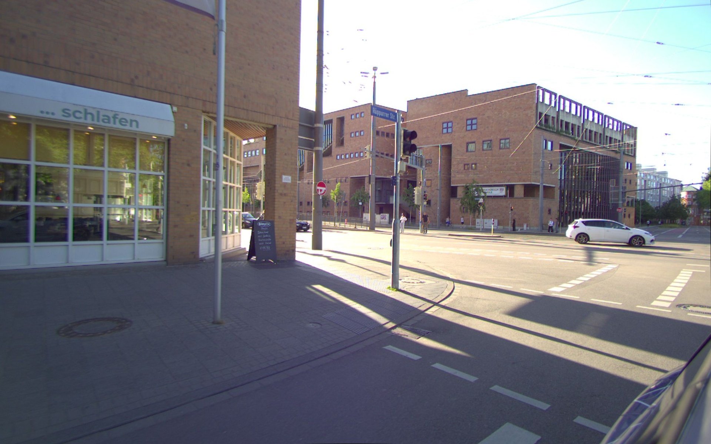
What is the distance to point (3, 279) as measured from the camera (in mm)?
6552

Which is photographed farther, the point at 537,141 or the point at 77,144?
the point at 537,141

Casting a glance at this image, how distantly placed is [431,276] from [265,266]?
13.9 ft

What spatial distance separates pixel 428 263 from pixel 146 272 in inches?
323

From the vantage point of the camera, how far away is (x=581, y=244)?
63.6 ft

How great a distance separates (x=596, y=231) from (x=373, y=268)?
17.6 metres

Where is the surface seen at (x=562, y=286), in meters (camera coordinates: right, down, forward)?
(4.70, 1.47, 8.17)

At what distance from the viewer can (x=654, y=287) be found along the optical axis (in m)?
8.10

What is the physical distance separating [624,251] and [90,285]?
19.2m

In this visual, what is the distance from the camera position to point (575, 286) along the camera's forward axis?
323 inches

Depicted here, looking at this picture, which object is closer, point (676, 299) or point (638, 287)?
point (676, 299)

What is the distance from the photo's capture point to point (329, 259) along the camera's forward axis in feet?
36.6

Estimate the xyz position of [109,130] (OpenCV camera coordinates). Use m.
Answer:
(-5.36, -1.88, 8.15)

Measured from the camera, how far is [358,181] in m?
71.4

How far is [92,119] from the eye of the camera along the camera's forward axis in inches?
296

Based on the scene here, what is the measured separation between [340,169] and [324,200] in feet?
21.7

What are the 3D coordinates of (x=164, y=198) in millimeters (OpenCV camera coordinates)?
(-4469, -456, 8831)

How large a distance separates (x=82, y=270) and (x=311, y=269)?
4888mm

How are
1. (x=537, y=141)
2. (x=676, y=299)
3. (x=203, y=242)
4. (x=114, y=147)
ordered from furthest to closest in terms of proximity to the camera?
(x=537, y=141), (x=203, y=242), (x=114, y=147), (x=676, y=299)

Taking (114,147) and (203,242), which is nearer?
(114,147)

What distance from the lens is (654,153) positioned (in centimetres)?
2693

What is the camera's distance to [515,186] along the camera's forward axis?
60.3 meters

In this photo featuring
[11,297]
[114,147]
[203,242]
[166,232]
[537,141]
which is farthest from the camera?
[537,141]
